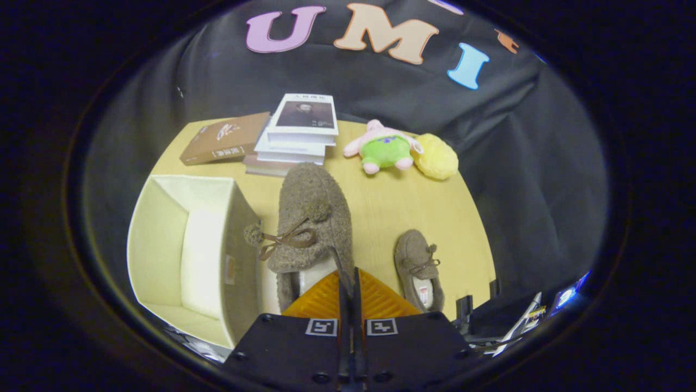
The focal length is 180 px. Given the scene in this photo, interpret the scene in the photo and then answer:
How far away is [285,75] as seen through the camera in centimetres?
49.4

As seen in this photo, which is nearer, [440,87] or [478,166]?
[440,87]

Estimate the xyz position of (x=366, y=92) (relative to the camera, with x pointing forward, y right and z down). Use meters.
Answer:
(0.600, 0.059, -0.526)

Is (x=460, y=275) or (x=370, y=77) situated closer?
(x=460, y=275)

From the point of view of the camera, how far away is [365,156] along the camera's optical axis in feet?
1.49

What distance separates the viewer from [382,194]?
458 mm

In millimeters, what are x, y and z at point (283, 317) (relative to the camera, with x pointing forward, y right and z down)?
(65, -34, 64)

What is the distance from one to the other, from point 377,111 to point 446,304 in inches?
32.87

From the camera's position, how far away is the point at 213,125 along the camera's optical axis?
403 mm

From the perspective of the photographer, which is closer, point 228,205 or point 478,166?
point 228,205

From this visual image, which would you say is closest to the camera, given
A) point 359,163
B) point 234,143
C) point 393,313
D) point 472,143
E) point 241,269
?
point 393,313

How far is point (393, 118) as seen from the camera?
71.5 centimetres

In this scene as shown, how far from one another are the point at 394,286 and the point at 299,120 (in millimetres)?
487

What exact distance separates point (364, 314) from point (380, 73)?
0.80 meters

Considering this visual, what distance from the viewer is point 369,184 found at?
46.6 cm

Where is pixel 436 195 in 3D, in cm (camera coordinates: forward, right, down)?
(50.5, 25.9, -2.5)

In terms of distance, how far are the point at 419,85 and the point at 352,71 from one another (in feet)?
0.94

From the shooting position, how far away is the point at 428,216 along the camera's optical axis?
452 mm

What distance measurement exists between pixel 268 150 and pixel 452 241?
0.53 meters

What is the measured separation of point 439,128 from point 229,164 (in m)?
0.89

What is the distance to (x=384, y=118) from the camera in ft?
2.35

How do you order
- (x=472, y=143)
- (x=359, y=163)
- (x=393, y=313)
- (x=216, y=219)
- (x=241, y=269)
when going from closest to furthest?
(x=393, y=313) → (x=216, y=219) → (x=241, y=269) → (x=359, y=163) → (x=472, y=143)

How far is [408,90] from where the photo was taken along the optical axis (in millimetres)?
578
